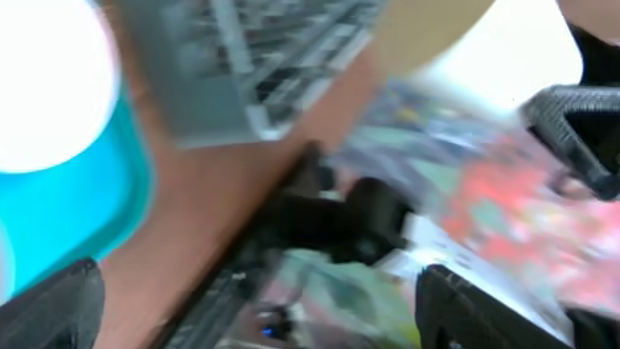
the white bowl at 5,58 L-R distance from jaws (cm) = left by 16.2
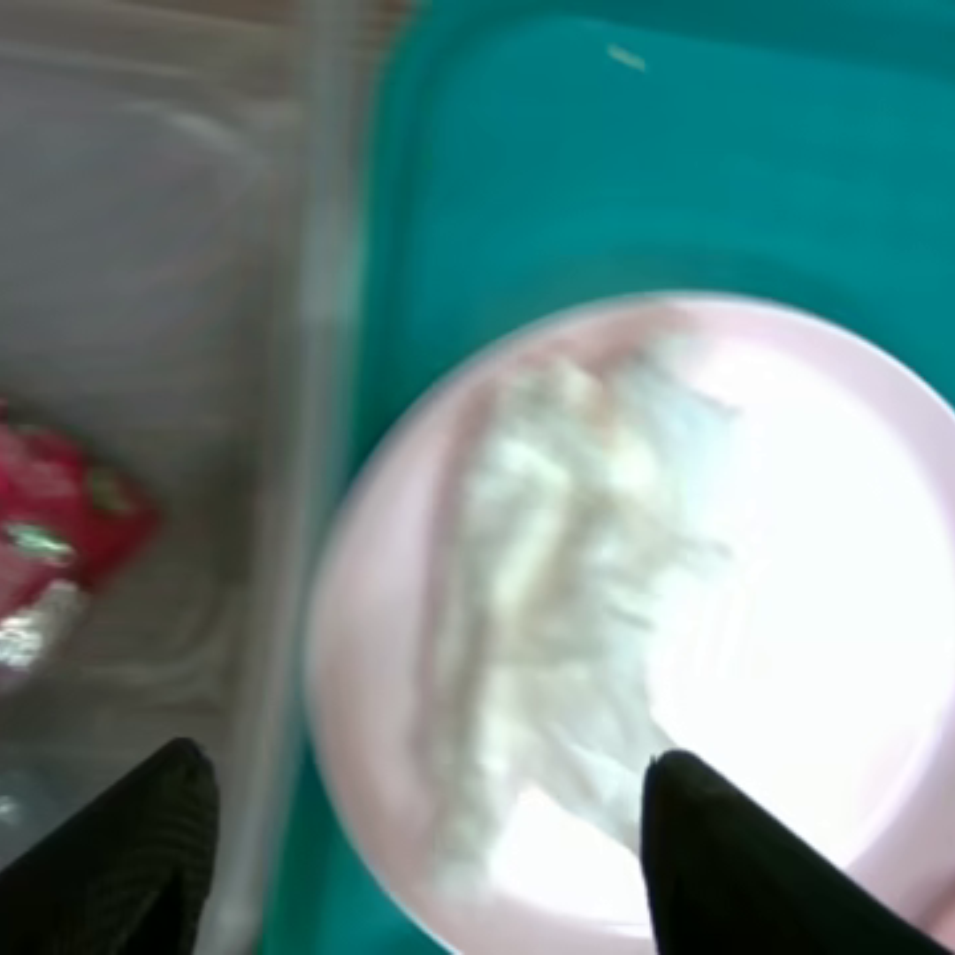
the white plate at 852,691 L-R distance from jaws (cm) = right by 11.7
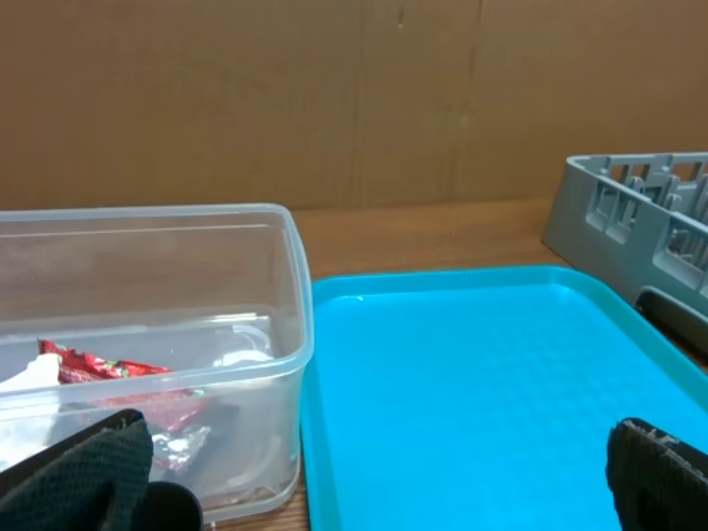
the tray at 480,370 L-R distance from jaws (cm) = right by 7.5
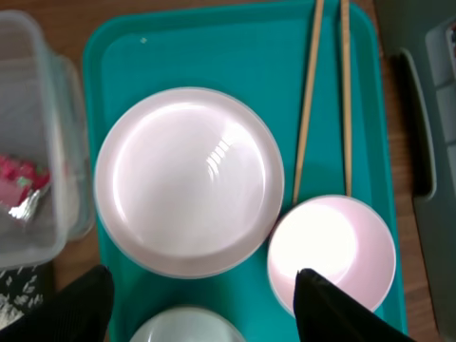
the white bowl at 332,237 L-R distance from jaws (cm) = right by 13.1
